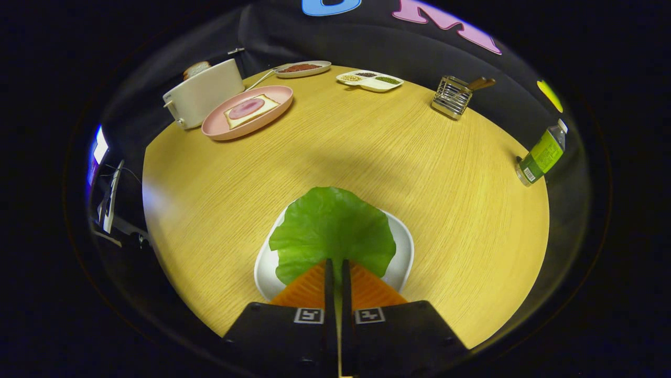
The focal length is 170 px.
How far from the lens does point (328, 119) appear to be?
11.19 inches

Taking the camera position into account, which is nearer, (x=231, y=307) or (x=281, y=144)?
(x=231, y=307)

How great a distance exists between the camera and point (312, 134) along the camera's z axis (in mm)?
263

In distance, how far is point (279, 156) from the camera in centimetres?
24.0

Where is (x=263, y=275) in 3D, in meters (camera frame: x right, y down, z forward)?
(-0.079, 0.094, 0.146)

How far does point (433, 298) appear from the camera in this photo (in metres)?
0.133

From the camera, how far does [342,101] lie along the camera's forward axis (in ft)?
1.058

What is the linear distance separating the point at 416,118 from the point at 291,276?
1.171 ft

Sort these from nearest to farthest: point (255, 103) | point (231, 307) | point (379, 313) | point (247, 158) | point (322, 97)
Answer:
point (379, 313) < point (231, 307) < point (247, 158) < point (255, 103) < point (322, 97)

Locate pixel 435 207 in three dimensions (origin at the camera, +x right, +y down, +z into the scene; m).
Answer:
(0.117, 0.017, 0.189)

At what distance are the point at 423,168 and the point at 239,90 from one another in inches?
20.89

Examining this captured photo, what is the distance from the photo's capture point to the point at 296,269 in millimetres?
138

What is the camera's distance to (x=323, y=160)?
0.761ft

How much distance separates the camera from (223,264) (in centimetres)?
15.9

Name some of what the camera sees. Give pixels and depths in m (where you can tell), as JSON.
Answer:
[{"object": "pink plate", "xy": [217, 126], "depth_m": 0.271}, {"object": "green-labelled bottle", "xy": [542, 154]}, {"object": "wooden handle", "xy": [478, 83]}, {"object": "broad green lettuce leaf", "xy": [331, 228]}, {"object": "bread slice", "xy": [196, 69]}, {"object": "white tray", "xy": [404, 247], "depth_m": 0.160}]

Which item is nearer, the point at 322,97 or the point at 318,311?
the point at 318,311

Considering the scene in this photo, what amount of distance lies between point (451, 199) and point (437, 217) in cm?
3.9

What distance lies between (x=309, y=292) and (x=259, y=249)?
0.348 ft
